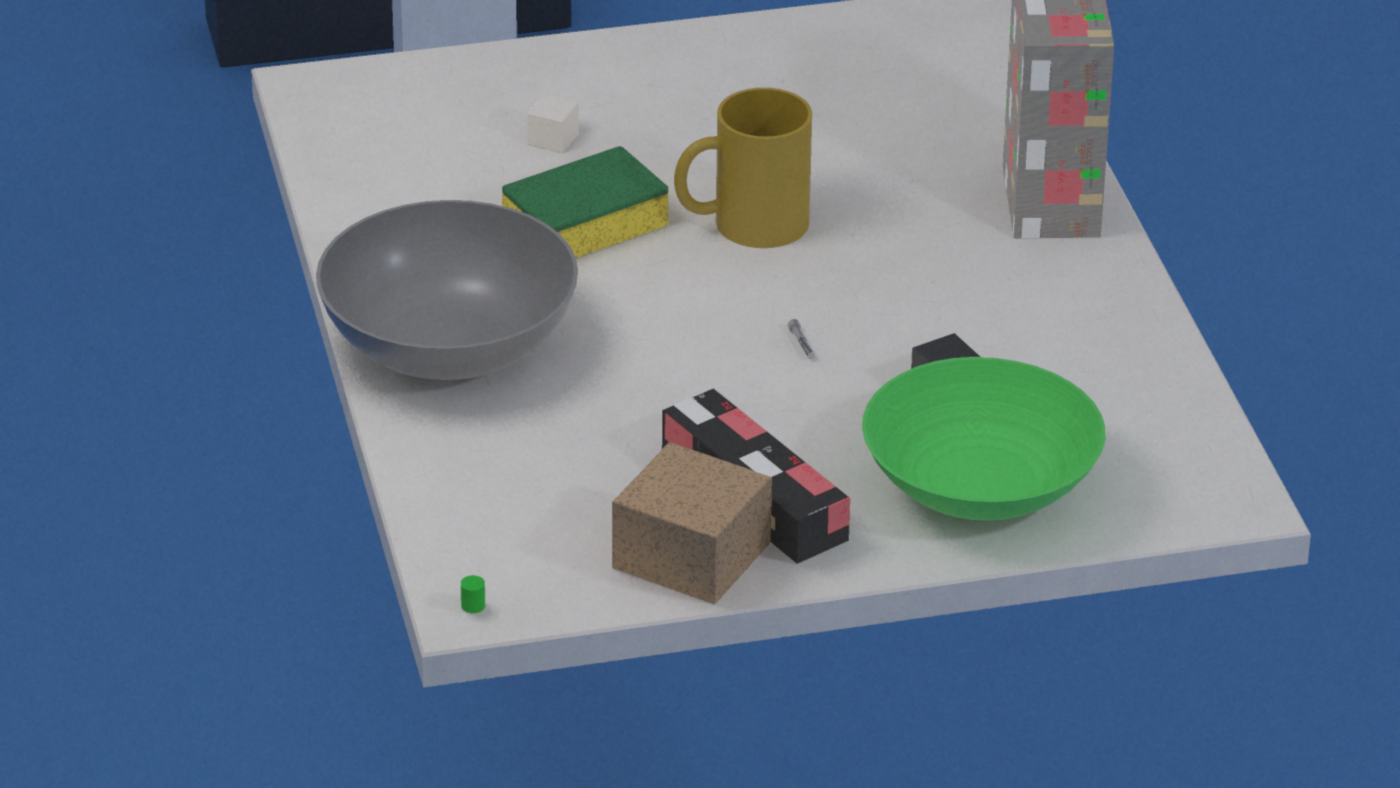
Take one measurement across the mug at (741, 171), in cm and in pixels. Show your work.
Actual size ≈ 11.7 cm
Edges: (740, 244), (744, 90)
Apparent size = √((744 - 740)² + (244 - 90)²) = 154 px
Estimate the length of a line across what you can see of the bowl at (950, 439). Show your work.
Actual size ≈ 17.0 cm
Edges: (864, 439), (1105, 439)
Apparent size = 1105 - 864 = 241 px
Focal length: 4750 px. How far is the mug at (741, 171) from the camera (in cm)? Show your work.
Depth = focal length × actual size / apparent size = 4750 × 11.7 / 154 = 360.9 cm
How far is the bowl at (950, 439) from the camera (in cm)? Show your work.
Depth = focal length × actual size / apparent size = 4750 × 17.0 / 241 = 335.1 cm
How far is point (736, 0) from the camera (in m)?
5.23
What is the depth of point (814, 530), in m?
3.29
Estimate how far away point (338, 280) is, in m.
3.50
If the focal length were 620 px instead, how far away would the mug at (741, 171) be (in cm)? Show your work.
Depth = focal length × actual size / apparent size = 620 × 11.7 / 154 = 47.1 cm
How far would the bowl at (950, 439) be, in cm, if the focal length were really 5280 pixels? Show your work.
Depth = focal length × actual size / apparent size = 5280 × 17.0 / 241 = 372.4 cm
